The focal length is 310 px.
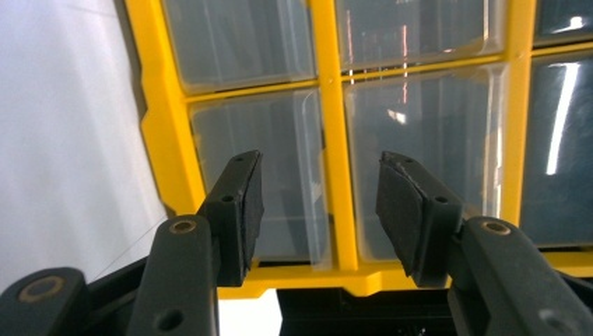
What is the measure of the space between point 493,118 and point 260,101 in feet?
0.415

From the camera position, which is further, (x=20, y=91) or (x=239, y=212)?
(x=20, y=91)

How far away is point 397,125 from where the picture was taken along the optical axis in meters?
0.172

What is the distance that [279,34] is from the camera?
16.3 cm

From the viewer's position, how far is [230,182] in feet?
0.275

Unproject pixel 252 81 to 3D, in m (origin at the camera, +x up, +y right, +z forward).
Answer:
(0.049, -0.025, 0.173)

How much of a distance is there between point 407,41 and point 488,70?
0.044 m

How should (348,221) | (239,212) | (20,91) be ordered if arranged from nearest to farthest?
(239,212) < (20,91) < (348,221)

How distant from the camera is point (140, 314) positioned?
47mm

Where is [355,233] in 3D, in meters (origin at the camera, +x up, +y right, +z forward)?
(-0.041, 0.038, 0.190)

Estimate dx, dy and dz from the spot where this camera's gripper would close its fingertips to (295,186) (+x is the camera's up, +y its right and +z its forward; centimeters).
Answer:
(-0.5, -0.9, 7.6)

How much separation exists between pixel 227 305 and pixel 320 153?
0.184 meters

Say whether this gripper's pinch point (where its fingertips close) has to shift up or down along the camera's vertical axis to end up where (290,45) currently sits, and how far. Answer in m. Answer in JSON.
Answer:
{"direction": "up", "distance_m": 0.070}

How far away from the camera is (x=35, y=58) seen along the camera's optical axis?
12.2 cm

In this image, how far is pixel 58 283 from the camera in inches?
2.11

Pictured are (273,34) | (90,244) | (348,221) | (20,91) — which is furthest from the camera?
(348,221)

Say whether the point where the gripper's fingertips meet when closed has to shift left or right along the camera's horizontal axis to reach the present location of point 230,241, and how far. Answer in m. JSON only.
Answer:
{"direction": "left", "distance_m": 0.025}

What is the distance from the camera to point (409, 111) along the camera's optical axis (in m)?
0.169

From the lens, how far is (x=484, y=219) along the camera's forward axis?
0.071 metres

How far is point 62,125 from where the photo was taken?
131mm

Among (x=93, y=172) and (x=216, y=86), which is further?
(x=216, y=86)

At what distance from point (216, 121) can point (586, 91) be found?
0.200 metres

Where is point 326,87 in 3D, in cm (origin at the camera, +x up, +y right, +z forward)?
(4.3, 1.7, 16.4)

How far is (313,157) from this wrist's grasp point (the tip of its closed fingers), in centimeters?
6.4

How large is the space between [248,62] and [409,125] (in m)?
0.097

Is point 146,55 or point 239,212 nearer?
point 239,212

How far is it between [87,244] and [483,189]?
206mm
